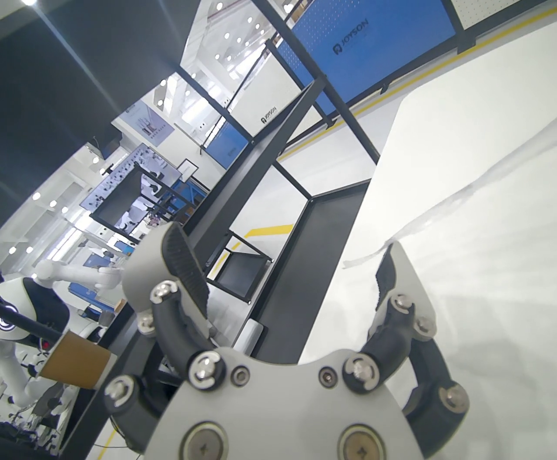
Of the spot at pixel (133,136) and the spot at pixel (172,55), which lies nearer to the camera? spot at pixel (172,55)
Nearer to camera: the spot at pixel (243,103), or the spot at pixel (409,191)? spot at pixel (409,191)
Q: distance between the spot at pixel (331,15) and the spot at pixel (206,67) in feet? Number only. 10.1
